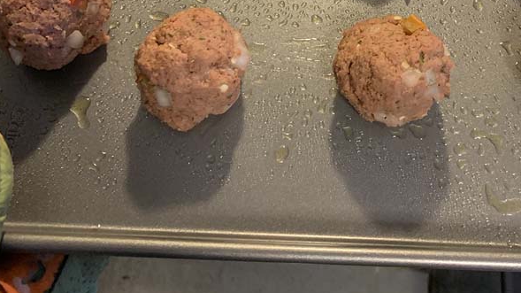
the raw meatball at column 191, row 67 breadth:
5.1 cm
